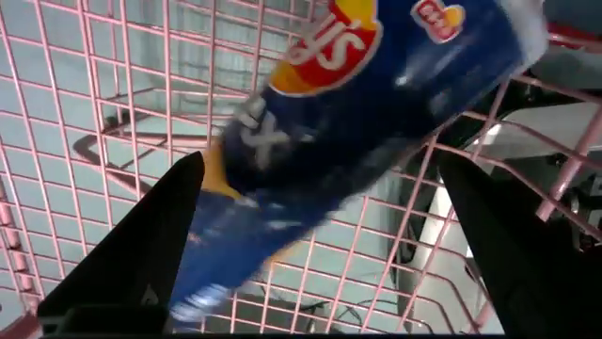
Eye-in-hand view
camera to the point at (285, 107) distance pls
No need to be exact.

5 inches.

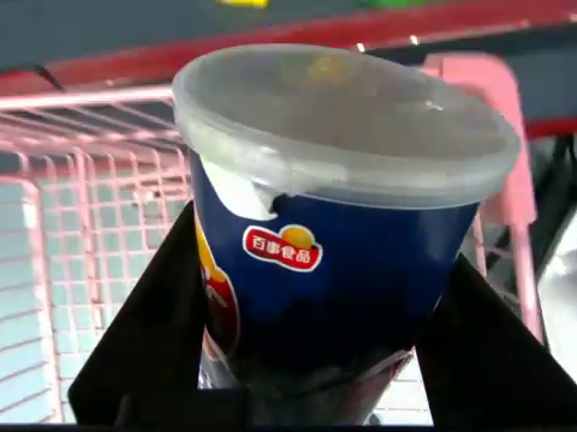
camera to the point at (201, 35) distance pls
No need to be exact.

17 inches.

